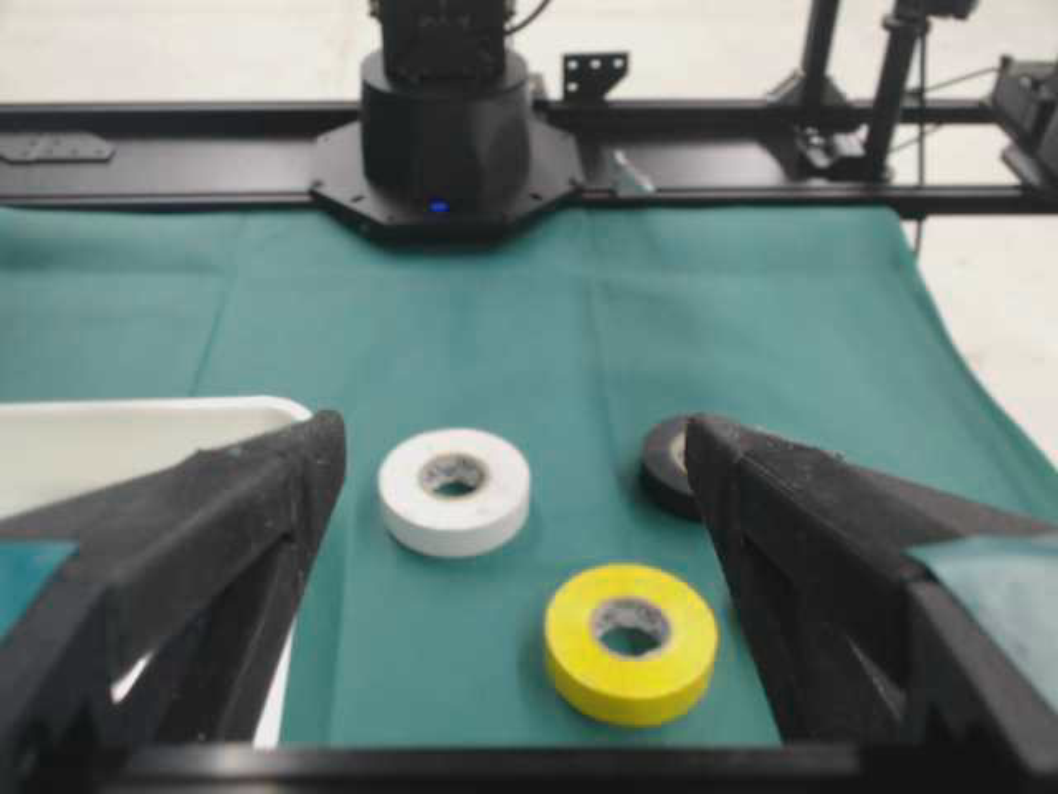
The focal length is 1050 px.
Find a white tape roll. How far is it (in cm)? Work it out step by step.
Pixel: (453, 487)
Edges: (381, 492), (529, 492)
Span in the image = 529 − 381 = 148 px
Actual span ≈ 7.4 cm
Depth = focal length × actual span / span in the image = 1050 × 7.4 / 148 = 52.5 cm
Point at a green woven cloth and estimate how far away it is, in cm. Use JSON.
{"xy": [787, 321], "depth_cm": 68.7}
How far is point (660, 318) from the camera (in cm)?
68.5
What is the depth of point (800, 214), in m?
0.797
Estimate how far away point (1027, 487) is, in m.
0.563
